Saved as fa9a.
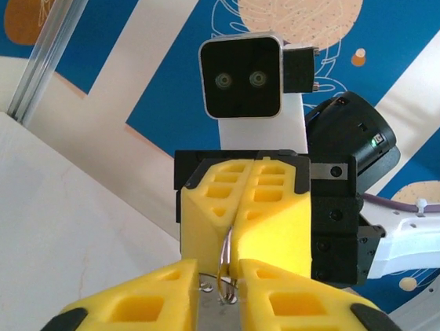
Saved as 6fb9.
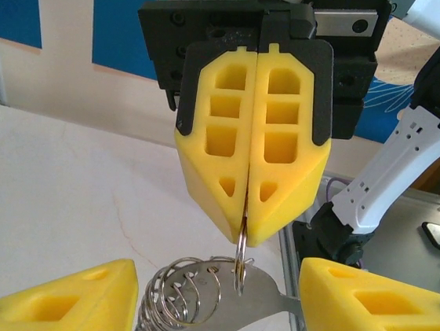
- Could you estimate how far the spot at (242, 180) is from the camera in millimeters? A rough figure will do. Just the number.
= 93
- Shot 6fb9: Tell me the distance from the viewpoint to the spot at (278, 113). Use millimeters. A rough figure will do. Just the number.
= 100
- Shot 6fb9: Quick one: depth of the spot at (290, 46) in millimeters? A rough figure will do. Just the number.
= 105
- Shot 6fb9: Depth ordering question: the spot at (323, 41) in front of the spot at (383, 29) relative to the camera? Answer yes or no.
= Yes.
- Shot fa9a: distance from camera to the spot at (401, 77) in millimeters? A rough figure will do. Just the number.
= 598
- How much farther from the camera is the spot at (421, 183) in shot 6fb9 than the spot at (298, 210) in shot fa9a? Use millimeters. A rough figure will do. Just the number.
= 767
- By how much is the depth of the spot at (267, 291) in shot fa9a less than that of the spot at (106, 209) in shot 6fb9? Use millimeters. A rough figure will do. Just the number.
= 479
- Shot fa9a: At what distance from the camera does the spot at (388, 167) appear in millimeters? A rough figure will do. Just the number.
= 244
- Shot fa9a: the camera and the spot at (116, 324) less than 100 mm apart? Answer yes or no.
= Yes.
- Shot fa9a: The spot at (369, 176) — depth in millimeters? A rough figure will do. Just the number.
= 242
